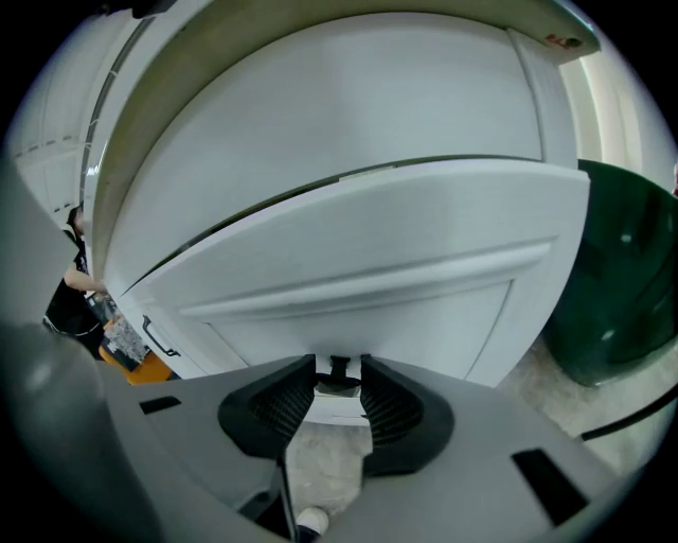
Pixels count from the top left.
Not the pixel distance, the real one: how far is point [395, 352] from point [306, 332] in cm? Leave out the unit.
6.3

Compute the depth of point [395, 352] in camera coordinates. [cm] Leave out the unit.
10.0

Depth reading at point [273, 372] in cm? Leave out the unit.
6.9

